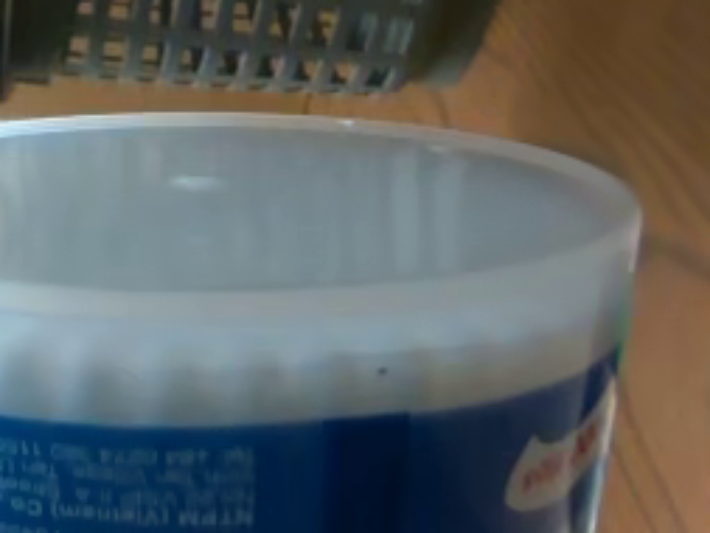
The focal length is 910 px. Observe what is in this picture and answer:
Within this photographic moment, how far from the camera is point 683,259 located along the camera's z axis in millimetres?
357

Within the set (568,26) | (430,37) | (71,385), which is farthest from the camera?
(430,37)

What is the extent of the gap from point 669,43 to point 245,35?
0.770 feet

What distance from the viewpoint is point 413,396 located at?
2.46 inches

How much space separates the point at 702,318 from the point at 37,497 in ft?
1.035

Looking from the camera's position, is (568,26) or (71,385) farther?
(568,26)

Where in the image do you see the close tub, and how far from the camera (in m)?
(192, 497), 0.059 m

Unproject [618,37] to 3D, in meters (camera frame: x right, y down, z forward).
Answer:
(0.110, -0.098, 0.427)

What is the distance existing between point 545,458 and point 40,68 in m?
0.480

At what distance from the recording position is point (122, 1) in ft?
1.624

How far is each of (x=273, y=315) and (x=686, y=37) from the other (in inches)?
14.09

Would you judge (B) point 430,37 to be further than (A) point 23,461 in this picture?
Yes

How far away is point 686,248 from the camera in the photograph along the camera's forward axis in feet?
1.169

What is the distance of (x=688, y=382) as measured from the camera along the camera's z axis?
340 millimetres

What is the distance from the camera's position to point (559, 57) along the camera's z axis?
0.473 metres

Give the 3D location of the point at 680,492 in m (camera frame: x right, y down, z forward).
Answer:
(0.109, 0.078, 0.334)

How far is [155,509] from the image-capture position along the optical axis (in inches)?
2.29

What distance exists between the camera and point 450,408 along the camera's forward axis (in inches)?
2.53
